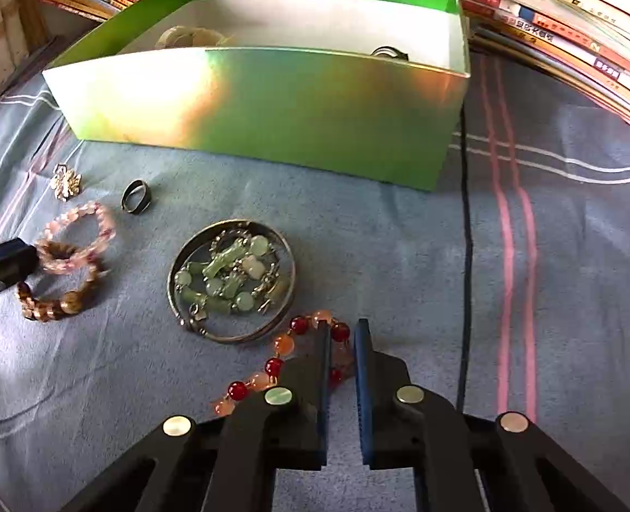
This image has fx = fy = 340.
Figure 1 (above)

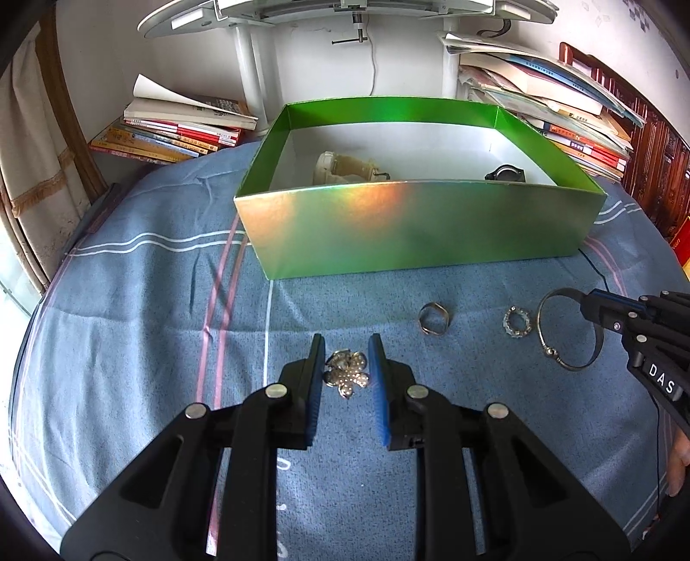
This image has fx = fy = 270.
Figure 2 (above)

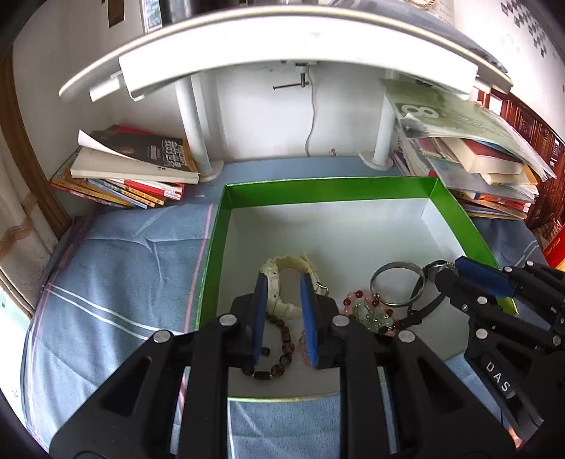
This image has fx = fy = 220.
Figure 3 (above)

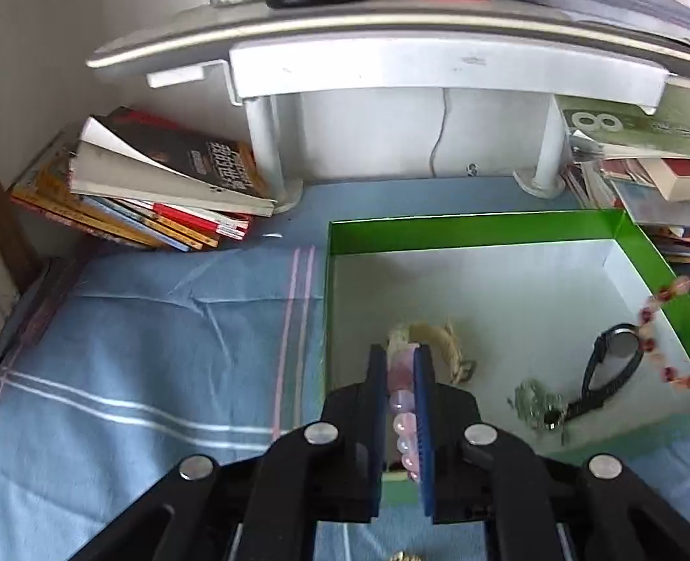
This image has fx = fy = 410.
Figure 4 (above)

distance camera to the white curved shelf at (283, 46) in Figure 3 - 8.8 cm
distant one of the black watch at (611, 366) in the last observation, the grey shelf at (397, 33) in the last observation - the black watch
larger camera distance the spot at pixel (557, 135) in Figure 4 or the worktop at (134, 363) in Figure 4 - the spot at pixel (557, 135) in Figure 4
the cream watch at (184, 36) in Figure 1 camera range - 23.2 cm
